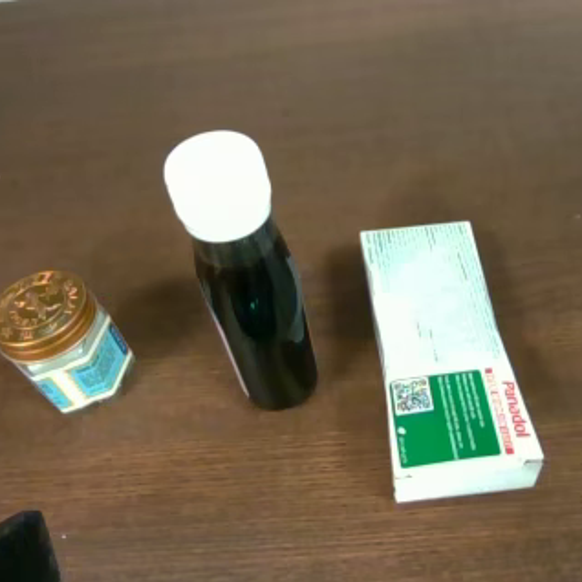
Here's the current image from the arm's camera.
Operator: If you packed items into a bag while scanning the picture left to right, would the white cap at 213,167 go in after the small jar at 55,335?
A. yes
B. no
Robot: A
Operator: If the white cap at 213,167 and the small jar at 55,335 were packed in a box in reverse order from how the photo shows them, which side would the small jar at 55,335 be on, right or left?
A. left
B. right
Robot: B
